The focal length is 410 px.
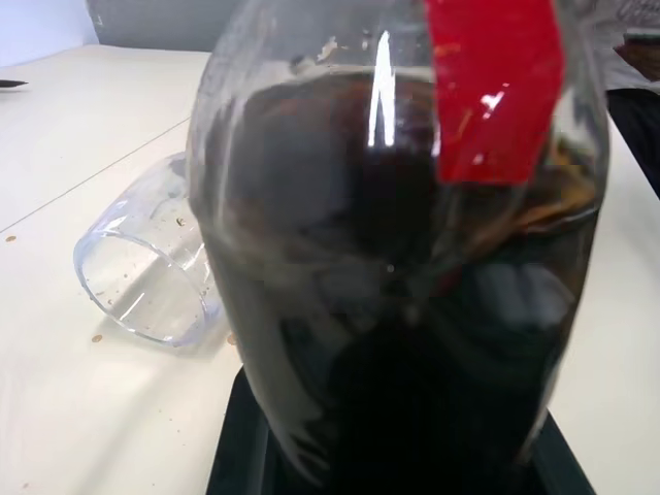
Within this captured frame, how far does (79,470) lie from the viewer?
137 mm

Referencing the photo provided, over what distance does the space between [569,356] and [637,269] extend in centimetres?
8.4

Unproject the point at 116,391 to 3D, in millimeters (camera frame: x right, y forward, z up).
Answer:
(-86, 163, -58)

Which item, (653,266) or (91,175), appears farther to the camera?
(91,175)

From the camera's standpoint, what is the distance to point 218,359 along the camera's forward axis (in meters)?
0.175

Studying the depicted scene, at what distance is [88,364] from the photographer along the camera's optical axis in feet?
0.569

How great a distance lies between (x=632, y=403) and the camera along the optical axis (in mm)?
156

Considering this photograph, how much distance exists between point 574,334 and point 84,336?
8.87 inches

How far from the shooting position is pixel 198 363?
174 millimetres

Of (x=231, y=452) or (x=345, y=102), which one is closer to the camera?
(x=231, y=452)

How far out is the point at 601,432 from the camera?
148 mm

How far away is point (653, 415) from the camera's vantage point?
6.00 inches

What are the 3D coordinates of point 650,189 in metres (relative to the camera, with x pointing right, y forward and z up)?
(0.231, 0.287, 0.043)

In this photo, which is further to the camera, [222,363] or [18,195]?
[18,195]

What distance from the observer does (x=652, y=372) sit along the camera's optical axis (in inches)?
6.57

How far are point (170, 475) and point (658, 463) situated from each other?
16.8 cm

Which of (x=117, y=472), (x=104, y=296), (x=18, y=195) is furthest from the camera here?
(x=18, y=195)

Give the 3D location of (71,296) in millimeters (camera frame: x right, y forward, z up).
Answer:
(-132, 206, -24)

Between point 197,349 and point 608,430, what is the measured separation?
0.547 feet

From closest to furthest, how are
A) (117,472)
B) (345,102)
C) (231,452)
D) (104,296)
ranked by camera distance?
(231,452) < (345,102) < (117,472) < (104,296)

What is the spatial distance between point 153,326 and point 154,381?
3.0cm

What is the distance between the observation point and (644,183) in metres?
0.294

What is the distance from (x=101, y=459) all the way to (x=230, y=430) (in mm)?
110
